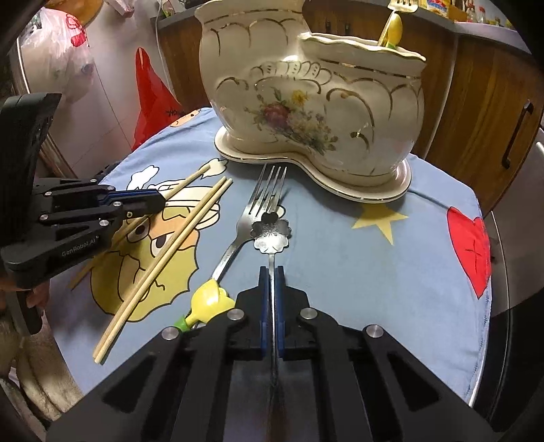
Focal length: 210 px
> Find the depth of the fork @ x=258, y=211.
16.0 centimeters, roughly.
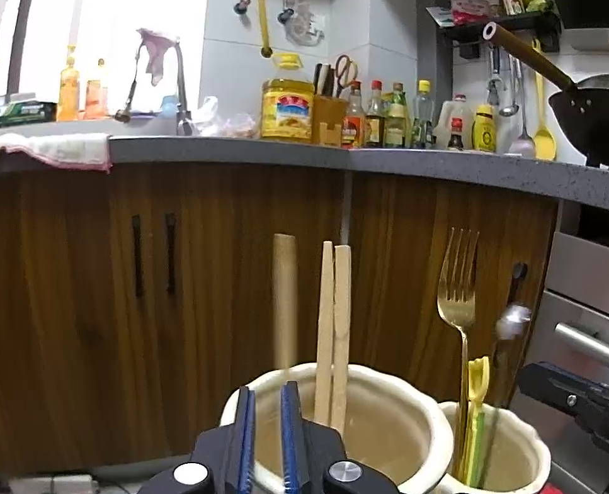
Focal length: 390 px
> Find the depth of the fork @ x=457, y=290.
23.1 centimeters, roughly.
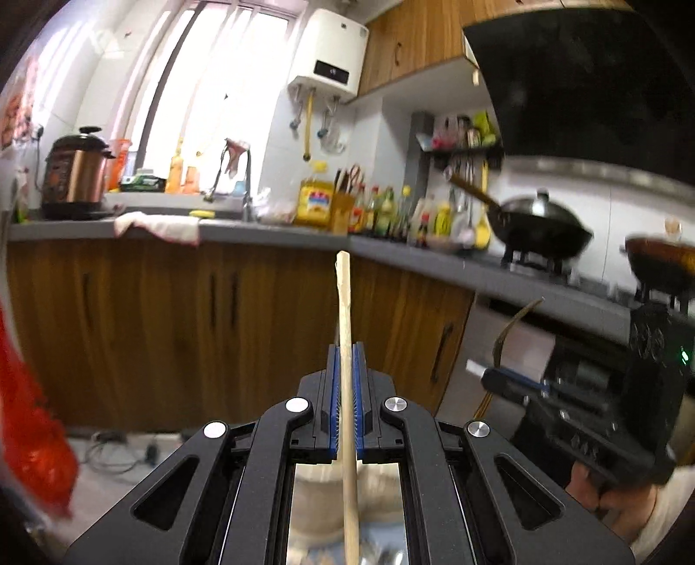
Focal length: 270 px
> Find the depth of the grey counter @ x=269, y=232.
70.6 centimeters, roughly.
